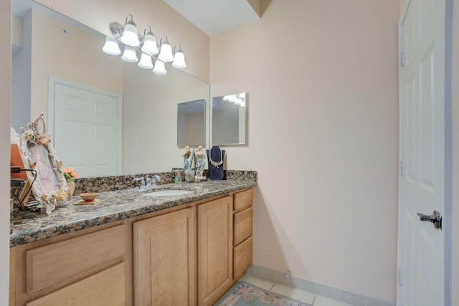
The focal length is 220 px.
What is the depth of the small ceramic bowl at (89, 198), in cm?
113.0
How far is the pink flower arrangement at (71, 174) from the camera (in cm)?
117.2
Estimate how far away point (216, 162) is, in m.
2.264
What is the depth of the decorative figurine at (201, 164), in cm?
221.7
